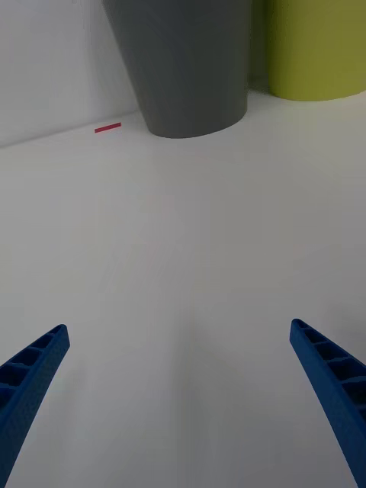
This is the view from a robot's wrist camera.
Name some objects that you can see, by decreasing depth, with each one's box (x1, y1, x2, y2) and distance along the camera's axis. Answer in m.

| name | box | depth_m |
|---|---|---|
| red strip | [95, 123, 121, 133] | 0.504 |
| yellow-green bin | [267, 0, 366, 101] | 0.384 |
| dark gray bin | [103, 0, 250, 138] | 0.344 |

